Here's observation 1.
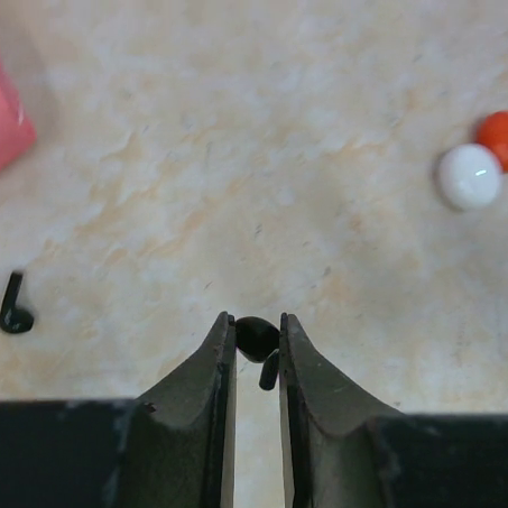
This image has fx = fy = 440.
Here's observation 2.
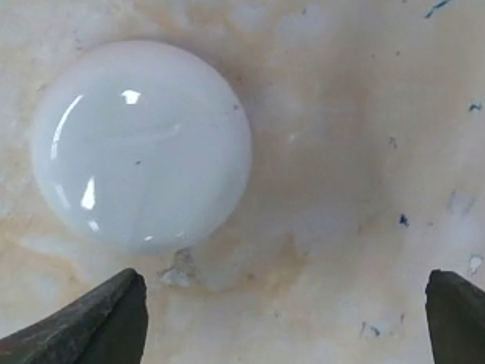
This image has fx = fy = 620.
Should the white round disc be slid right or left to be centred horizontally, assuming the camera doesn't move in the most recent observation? Right.
